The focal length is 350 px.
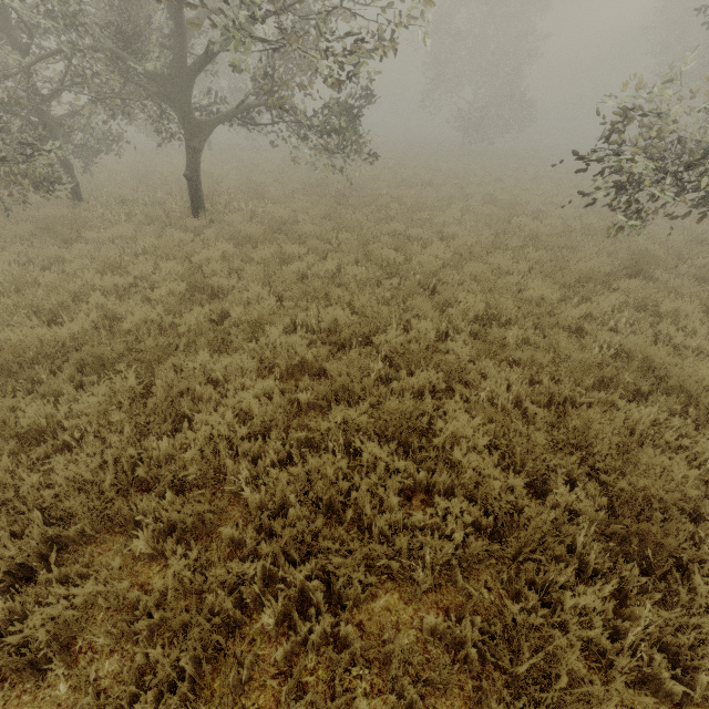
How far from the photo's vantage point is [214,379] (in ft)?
15.4

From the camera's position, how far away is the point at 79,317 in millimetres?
4988

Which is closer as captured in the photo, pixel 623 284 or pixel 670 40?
pixel 623 284

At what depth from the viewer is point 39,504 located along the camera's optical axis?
3.15 m

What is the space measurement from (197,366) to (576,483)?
456 centimetres

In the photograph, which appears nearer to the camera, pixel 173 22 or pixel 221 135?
pixel 173 22

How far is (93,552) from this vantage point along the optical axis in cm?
308

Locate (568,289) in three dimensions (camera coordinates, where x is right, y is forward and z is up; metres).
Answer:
(4.35, 7.19, 1.31)

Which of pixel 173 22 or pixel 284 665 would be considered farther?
pixel 173 22

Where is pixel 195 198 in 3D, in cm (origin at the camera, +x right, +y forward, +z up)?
(-448, 1000, 439)

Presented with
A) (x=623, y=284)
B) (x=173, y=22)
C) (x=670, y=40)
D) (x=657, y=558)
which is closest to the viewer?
(x=657, y=558)

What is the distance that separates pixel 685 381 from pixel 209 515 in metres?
5.66

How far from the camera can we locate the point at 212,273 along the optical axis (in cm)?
721

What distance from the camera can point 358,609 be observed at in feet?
9.21

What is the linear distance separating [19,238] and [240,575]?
10.4m

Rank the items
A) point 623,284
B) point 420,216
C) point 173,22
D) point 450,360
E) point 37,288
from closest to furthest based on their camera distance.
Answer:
point 450,360 < point 37,288 < point 623,284 < point 173,22 < point 420,216

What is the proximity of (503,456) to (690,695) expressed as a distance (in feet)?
6.84

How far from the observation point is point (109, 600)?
8.64 ft

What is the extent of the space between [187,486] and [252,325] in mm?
2980

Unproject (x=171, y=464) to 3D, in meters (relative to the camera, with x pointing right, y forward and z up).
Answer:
(-1.87, 3.62, -1.13)

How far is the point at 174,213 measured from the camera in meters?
9.31

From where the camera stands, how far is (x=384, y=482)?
3.63 meters
